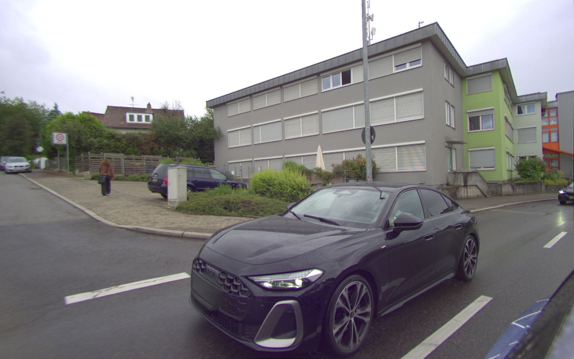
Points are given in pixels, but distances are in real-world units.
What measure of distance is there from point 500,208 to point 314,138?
13.5m

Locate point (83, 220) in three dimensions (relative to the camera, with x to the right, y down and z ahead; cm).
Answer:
(-558, 119, 829)

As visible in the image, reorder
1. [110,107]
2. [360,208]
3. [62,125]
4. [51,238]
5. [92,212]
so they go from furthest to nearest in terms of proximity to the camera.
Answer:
[110,107] → [62,125] → [92,212] → [51,238] → [360,208]

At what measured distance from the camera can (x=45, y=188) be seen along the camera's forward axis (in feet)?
51.6

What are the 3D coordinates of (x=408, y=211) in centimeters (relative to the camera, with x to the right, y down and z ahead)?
(166, 45, 394)

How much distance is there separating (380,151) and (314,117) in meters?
6.26

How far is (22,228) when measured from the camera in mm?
7059

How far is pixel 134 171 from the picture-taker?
25.7 meters

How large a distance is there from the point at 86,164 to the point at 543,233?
27465 millimetres

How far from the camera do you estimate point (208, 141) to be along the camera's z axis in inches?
1358

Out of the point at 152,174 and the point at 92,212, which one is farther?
the point at 152,174

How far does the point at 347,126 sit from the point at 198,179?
13.6m

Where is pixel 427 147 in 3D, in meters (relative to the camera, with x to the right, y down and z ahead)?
(9.03, -1.70, 18.65)

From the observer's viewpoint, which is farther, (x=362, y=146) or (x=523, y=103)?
(x=523, y=103)

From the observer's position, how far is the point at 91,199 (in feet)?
38.5

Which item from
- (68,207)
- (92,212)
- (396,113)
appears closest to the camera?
(92,212)

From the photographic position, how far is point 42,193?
13.7 meters

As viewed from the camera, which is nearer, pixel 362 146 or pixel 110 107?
pixel 362 146

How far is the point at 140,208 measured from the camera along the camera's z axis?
32.9ft

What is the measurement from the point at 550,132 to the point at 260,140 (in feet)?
127

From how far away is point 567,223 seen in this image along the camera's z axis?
1003 cm

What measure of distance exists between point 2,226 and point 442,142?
21750 millimetres

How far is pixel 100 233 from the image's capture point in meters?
6.85
